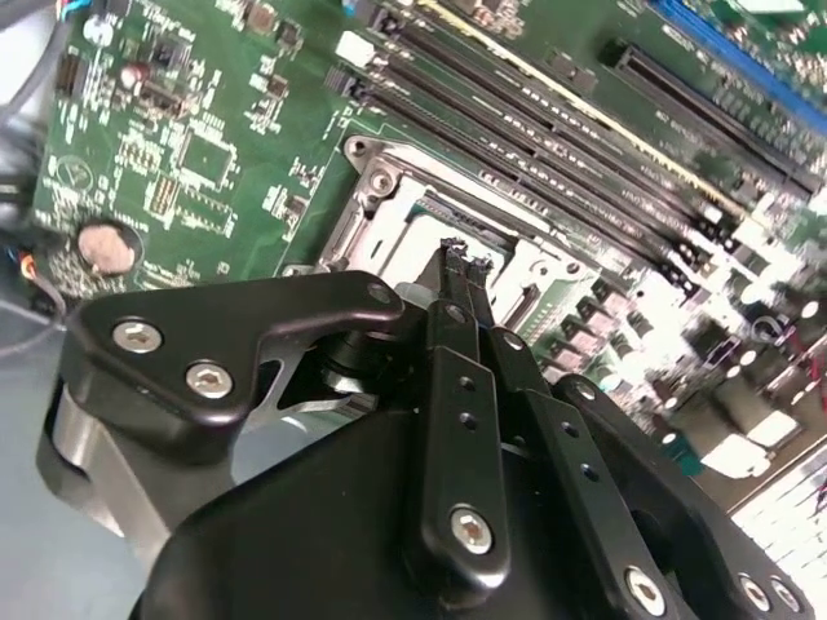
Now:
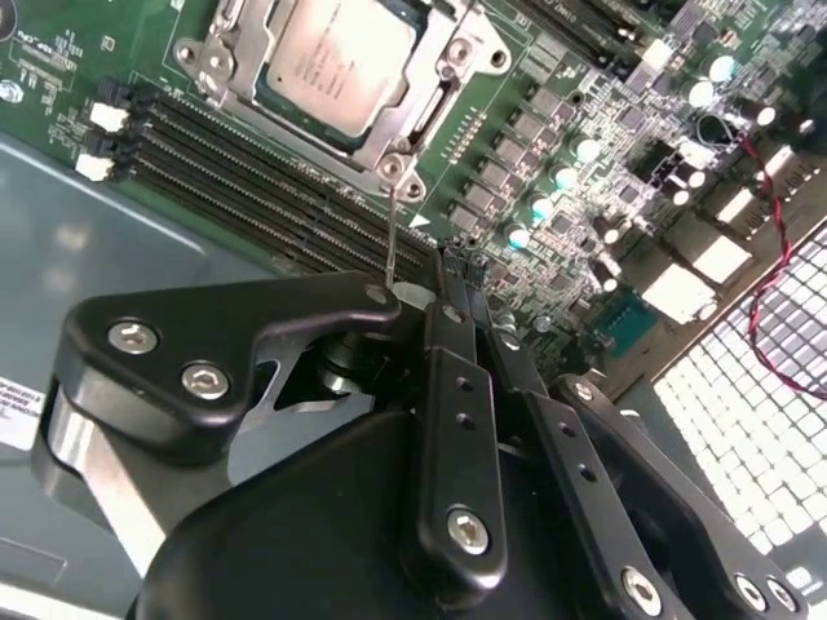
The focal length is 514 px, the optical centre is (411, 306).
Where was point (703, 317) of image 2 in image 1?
[756, 474]
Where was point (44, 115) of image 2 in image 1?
hidden
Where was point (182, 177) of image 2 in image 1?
hidden
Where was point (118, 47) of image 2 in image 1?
[232, 270]
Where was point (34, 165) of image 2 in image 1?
hidden
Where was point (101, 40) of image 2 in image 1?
[217, 265]
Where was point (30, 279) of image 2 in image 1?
hidden
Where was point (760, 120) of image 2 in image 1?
[804, 314]
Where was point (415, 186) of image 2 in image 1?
hidden
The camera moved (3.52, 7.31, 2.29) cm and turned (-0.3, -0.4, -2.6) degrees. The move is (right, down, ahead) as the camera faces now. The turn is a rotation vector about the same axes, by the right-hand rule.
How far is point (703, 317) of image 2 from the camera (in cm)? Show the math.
Match in image 1: (756, 474)
Lens distortion: small
Corrected for the turn = (756, 474) rotated by (0.3, 0.4, 2.6) degrees = (753, 487)
Shift in y = 487 − 317 = 170 px
Pixels from centre = 487 − 306 = 181 px
Depth = (focal length × move down − pixels from centre × move ahead) ÷ shift = (514 × 7.31 − 181 × 2.29) ÷ 170 = (3757.34 − 414.49) ÷ 170 = 3342.85 ÷ 170 = 19.7 cm
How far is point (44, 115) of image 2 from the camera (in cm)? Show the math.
Match in image 1: hidden, so can't triangulate
Depth ≈ 19.0 cm
